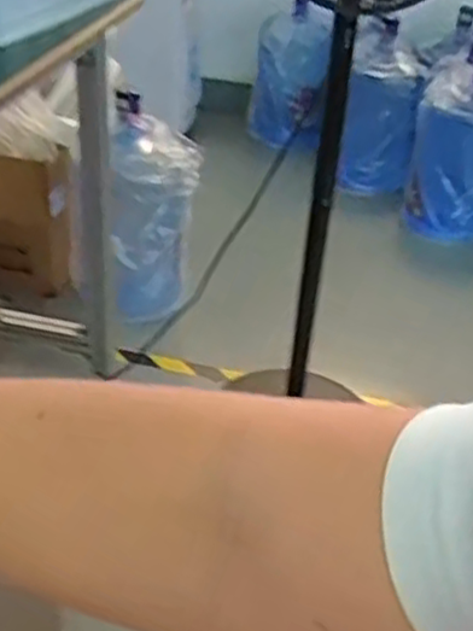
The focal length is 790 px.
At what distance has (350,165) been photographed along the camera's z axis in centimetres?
245.4

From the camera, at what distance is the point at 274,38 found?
2506 mm

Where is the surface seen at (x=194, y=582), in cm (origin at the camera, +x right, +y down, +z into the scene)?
(-1.3, 8.2, 23.4)

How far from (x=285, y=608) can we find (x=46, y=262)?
1.779m

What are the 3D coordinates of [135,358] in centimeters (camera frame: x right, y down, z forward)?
(-22.6, 10.3, 179.0)

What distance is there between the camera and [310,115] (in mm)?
2857

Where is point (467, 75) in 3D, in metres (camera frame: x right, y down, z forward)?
(0.614, -0.619, 2.217)

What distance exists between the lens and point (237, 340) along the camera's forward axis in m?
1.699

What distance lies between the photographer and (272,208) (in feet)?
5.699

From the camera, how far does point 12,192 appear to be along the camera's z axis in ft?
6.100

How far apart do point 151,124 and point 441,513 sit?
63.96 inches

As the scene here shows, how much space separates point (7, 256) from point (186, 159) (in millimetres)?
500

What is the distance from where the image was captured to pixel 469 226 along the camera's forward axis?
2272mm

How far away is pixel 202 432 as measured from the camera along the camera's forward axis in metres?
0.242

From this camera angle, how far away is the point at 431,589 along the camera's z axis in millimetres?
194
